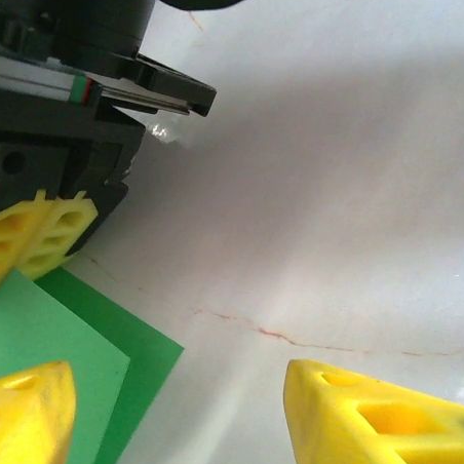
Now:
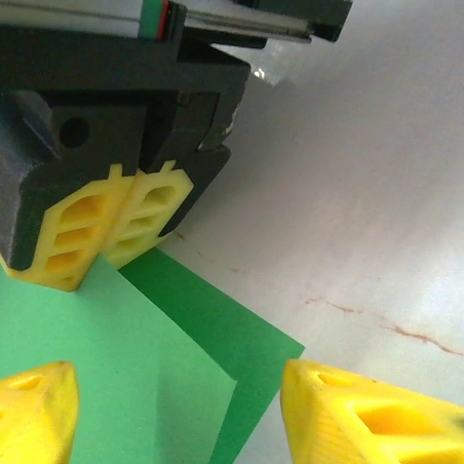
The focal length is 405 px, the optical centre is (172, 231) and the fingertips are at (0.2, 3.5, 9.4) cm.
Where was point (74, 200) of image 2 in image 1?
[5, 215]
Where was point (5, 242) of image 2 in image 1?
out of view
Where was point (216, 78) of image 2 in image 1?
[120, 133]
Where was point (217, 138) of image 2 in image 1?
[119, 176]
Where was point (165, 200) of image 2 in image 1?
[74, 224]
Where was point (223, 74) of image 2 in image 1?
[126, 131]
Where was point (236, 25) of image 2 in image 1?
[137, 98]
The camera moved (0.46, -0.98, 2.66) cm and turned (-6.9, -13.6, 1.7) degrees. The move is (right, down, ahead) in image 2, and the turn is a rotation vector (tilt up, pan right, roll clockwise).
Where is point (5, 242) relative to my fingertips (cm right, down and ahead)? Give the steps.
Same point in image 1: out of view, so can't triangulate
Depth by eye ≈ 9.3 cm
Right of the camera = (x − centre x) × depth ÷ focal length = (5 − 172) × 9.3 ÷ 405 = -3.8 cm
Down from the camera = (y − centre y) × depth ÷ focal length = (242 − 231) × 9.3 ÷ 405 = 0.3 cm
From the fingertips = (right, down, depth) − fingertips = (-3.8, 0.3, 9.3) − (0.2, 3.5, 9.4) = (-4.0, -3.2, -0.1) cm
Is that point where the fingertips would close? no
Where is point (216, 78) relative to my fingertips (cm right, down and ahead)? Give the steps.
Same point in image 1: (120, 133)
Lens distortion: small
With the camera's turn undone = (120, 133) rotated by (6.9, 13.6, -1.7) degrees = (213, 80)
Disparity in x = 213 − 216 = -3 px, too small to triangulate
Depth by eye ≈ 7.9 cm
Right of the camera = (x − centre x) × depth ÷ focal length = (216 − 172) × 7.9 ÷ 405 = 0.9 cm
Down from the camera = (y − centre y) × depth ÷ focal length = (78 − 231) × 7.9 ÷ 405 = -3.0 cm
From the fingertips = (right, down, depth) − fingertips = (0.9, -3.0, 7.9) − (0.2, 3.5, 9.4) = (0.7, -6.5, -1.5) cm
Is that point where the fingertips would close? no
